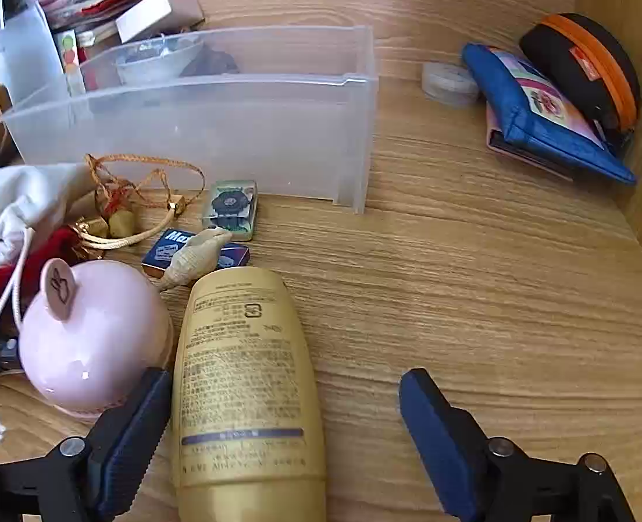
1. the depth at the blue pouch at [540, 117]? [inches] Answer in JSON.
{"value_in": 7.8}
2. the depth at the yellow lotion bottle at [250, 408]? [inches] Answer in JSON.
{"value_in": 3.5}
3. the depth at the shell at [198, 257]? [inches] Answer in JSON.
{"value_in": 5.7}
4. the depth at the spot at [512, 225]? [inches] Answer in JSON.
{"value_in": 7.8}
